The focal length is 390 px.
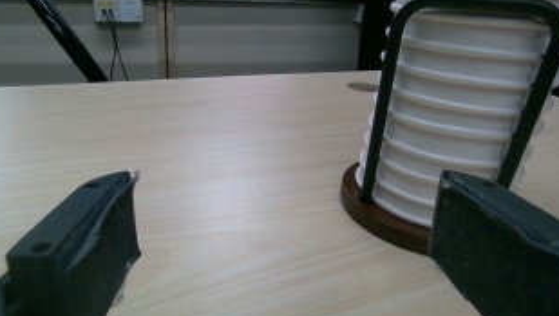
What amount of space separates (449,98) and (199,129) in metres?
0.23

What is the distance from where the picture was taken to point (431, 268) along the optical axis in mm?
208

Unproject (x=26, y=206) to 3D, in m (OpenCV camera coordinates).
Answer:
(-0.153, 0.029, 0.222)

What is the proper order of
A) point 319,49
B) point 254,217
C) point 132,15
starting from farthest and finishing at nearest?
1. point 319,49
2. point 132,15
3. point 254,217

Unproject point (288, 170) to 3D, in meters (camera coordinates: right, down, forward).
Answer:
(0.006, 0.010, 0.297)

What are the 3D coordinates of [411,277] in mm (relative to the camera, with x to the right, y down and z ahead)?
(65, 60, 201)

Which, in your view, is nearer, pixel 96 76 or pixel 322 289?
pixel 322 289

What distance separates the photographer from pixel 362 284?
7.59 inches

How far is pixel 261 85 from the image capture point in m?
0.52

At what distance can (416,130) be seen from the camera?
8.16 inches

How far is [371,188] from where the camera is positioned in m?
0.23

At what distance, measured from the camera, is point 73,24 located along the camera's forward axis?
1.36 metres

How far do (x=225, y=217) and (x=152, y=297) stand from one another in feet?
0.24

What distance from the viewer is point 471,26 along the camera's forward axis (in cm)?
18.1

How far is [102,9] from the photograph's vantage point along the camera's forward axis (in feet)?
4.49

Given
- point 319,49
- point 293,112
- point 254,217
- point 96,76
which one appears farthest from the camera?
point 319,49

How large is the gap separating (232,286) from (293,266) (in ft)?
0.11

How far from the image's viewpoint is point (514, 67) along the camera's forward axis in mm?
184

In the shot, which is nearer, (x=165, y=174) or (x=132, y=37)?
(x=165, y=174)

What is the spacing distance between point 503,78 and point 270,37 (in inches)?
62.63

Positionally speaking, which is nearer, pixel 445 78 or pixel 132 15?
pixel 445 78

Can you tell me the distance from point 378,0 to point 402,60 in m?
1.41

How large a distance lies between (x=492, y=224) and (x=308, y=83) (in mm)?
473
